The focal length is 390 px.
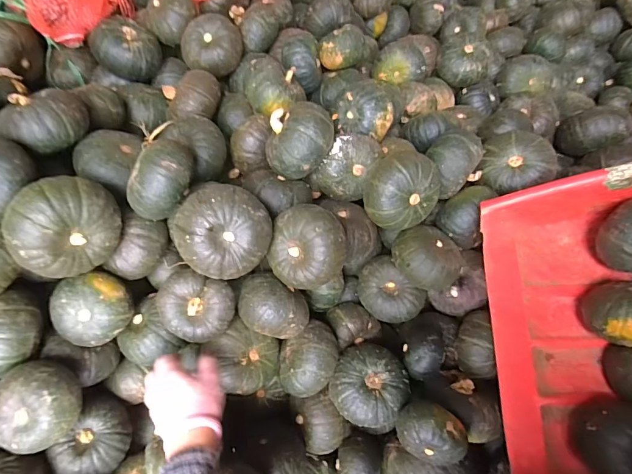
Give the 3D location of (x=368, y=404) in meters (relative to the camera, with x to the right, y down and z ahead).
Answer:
(0.069, 0.229, 0.529)

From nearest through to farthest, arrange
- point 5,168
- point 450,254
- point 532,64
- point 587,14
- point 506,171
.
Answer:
point 5,168
point 450,254
point 506,171
point 532,64
point 587,14

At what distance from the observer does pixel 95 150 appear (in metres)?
0.513

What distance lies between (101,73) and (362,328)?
2.203 ft

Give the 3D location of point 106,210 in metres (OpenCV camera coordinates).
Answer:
(-0.262, -0.033, 0.460)

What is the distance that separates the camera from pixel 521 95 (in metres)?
0.856

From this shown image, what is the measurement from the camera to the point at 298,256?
1.681ft

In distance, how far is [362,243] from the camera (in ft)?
1.900

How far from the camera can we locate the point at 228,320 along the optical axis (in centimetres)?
50.4

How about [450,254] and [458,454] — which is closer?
[458,454]

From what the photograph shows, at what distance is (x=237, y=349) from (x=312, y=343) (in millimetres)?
107

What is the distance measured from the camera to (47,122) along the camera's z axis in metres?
0.469

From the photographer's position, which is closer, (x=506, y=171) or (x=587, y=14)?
(x=506, y=171)

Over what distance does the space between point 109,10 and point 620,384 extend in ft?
3.330

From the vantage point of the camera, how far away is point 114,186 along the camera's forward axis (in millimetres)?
525

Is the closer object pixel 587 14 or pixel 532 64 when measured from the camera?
pixel 532 64

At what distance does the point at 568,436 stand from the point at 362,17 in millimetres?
952

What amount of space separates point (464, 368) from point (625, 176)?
1.078 ft

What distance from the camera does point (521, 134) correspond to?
25.14 inches

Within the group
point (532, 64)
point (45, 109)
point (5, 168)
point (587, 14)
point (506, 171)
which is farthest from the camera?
point (587, 14)

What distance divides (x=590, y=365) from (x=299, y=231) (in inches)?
18.02

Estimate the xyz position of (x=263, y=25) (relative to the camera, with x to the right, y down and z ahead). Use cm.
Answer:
(-10.5, -40.8, 74.3)

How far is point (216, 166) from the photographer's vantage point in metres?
0.574
